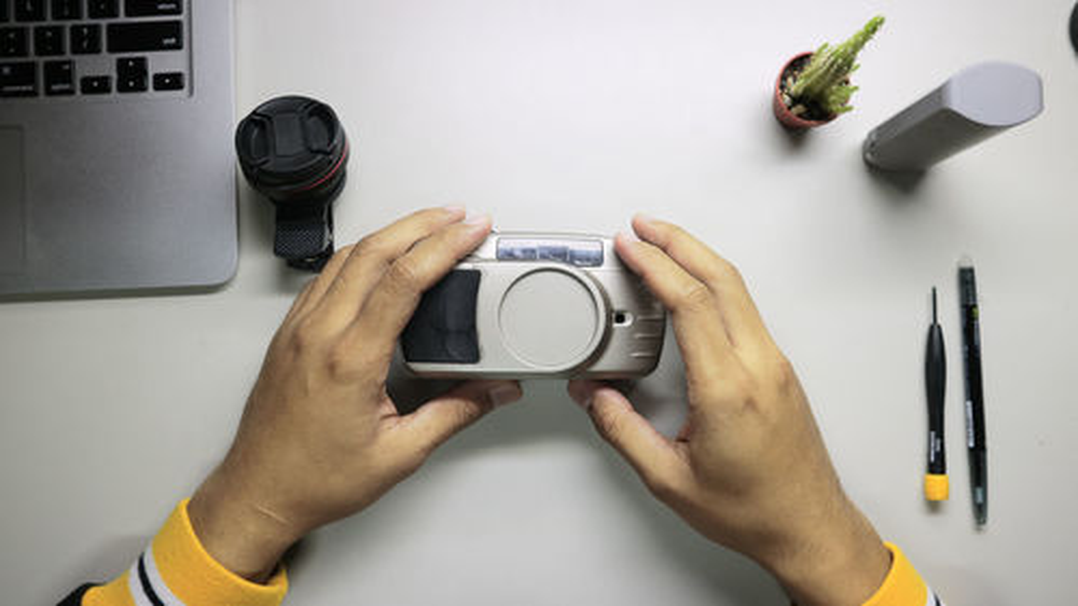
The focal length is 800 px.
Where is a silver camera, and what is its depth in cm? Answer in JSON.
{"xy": [537, 313], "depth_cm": 39.2}
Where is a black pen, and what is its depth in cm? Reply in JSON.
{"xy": [973, 389], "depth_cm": 44.1}
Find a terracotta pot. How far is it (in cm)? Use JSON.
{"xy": [783, 106], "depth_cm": 43.3}
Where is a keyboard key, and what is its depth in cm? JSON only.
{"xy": [145, 35], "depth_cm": 43.6}
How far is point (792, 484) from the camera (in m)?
0.383
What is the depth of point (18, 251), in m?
0.438
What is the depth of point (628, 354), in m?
0.402
